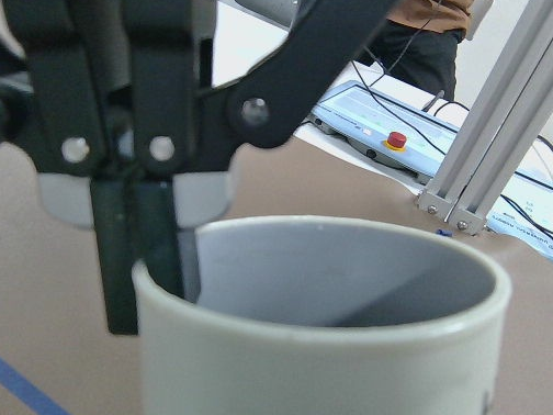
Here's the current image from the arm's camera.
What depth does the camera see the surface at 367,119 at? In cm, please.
87.8
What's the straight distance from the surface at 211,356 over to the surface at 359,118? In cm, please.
81.7
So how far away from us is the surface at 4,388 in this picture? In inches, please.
10.7
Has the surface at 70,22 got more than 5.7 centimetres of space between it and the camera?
Yes
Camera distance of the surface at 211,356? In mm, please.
92
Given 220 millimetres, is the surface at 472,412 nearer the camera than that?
Yes
